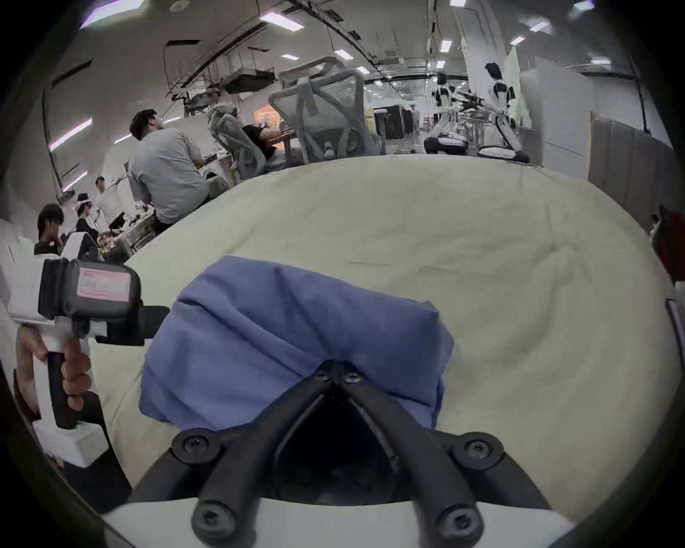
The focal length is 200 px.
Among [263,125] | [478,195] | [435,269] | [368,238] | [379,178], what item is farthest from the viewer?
[263,125]

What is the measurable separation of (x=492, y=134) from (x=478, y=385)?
11.962ft

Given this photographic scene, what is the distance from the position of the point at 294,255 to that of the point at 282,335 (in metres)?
0.16

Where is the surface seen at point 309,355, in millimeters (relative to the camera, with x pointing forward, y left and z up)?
(116, 20, -49)

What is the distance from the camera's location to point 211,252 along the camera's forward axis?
1.126ft

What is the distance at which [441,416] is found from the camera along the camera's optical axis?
0.10 metres

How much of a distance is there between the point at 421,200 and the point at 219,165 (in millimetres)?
2638

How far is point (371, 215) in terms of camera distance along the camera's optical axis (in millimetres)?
320

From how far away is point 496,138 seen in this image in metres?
2.00

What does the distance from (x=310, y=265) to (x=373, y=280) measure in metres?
0.08

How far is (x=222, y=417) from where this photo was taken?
0.292ft

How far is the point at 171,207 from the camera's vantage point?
2.855 ft

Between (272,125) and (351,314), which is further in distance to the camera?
(272,125)

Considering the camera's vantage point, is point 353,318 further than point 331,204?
No

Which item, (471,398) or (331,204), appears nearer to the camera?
(471,398)

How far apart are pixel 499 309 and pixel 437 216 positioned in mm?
184

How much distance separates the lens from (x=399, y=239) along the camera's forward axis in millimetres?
250

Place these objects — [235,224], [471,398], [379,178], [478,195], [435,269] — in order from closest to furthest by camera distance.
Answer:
[471,398]
[435,269]
[478,195]
[235,224]
[379,178]

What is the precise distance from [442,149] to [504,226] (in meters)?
3.37

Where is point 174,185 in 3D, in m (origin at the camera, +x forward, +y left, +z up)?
(0.840, 0.973, 0.515)

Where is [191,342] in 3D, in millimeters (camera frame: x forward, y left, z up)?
(116, 110, -50)

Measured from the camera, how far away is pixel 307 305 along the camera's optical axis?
0.13 m

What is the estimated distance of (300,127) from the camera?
916 mm
